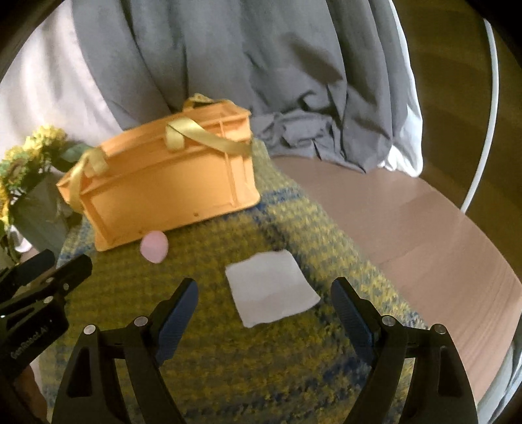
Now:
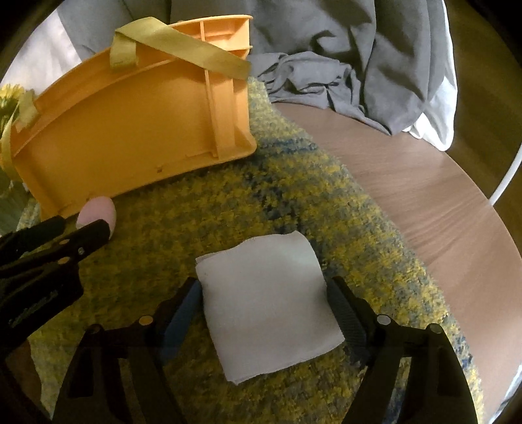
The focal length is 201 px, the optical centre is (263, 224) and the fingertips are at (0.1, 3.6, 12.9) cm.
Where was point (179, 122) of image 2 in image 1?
[208, 184]
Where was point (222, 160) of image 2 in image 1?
[238, 208]
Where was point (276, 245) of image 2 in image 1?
[272, 257]
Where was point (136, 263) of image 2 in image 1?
[185, 272]
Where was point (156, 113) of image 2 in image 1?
[194, 178]
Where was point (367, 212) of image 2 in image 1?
[333, 235]
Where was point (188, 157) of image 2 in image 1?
[215, 206]
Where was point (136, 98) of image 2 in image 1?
[181, 167]
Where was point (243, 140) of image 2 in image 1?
[251, 194]
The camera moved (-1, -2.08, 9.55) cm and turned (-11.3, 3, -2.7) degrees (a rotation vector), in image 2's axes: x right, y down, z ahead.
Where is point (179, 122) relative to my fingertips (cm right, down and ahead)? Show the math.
In image 1: (208, 184)
Lens distortion: too large to triangulate
Depth by eye ≈ 14.5 cm
Right of the camera ≈ -7.2 cm
Down from the camera ≈ -8.7 cm
From the fingertips = (right, down, depth) - fingertips = (-7.2, -8.7, 14.5) - (0.1, 3.6, 12.9) = (-7.3, -12.3, 1.6) cm
If I closed now, would that point be between the fingertips? no
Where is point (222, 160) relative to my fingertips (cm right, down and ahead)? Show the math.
In image 1: (238, 208)
Lens distortion: small
Without the rotation = (238, 208) rotated by (11.3, -3, 2.7) degrees = (228, 165)
Shift in x = 228 - 222 = 6 px, too small to triangulate
Depth by eye ≈ 17.3 cm
Right of the camera ≈ -3.7 cm
Down from the camera ≈ -5.8 cm
From the fingertips = (right, down, depth) - fingertips = (-3.7, -5.8, 17.3) - (0.1, 3.6, 12.9) = (-3.8, -9.4, 4.4) cm
If I closed now, would that point be between the fingertips? no
